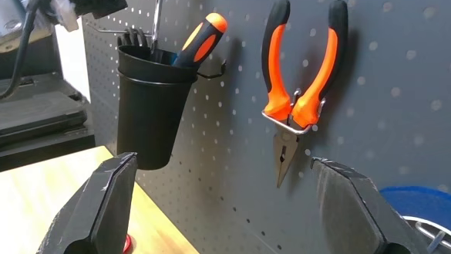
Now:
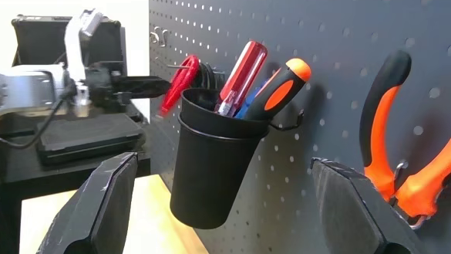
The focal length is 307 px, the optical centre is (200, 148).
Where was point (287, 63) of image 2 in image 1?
[207, 17]
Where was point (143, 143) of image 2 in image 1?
[85, 120]
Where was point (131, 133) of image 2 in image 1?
[71, 111]
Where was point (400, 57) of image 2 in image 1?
[282, 2]
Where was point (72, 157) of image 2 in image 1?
[8, 139]
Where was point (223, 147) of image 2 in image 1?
[159, 92]
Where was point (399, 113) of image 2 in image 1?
[292, 51]
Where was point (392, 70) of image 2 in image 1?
[278, 13]
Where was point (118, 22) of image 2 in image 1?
out of view
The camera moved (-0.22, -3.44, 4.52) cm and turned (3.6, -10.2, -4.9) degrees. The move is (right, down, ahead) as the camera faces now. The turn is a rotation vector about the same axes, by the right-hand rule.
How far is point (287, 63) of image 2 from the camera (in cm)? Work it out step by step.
Same point in image 1: (207, 17)
Lens distortion: small
With the camera's turn undone = (207, 17) rotated by (-3.6, 10.2, 4.9) degrees = (272, 40)
Shift in y = 40 − 63 = -23 px
Pixels from centre = 40 − 148 = -108 px
Depth = (focal length × move down − pixels from centre × move ahead) ÷ shift = (307 × (-3.44) − (-108) × 4.52) ÷ (-23) = (-1056.08 − (-488.16)) ÷ (-23) = -567.92 ÷ (-23) = 24.7 cm
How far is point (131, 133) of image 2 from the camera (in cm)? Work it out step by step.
Same point in image 1: (71, 111)
Lens distortion: small
With the camera's turn undone = (71, 111) rotated by (-3.6, 10.2, 4.9) degrees = (135, 124)
Shift in y = 124 − 133 = -9 px, too small to triangulate
Depth by eye ≈ 100.5 cm
